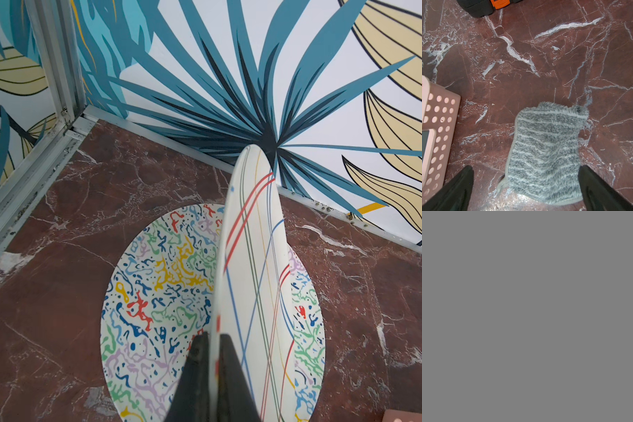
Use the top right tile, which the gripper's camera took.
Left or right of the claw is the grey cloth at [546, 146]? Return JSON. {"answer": "right"}
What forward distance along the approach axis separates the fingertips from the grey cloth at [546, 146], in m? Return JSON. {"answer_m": 0.051}
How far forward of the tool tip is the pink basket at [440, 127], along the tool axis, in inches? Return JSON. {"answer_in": 3.4}
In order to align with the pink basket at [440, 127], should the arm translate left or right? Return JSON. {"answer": "left"}
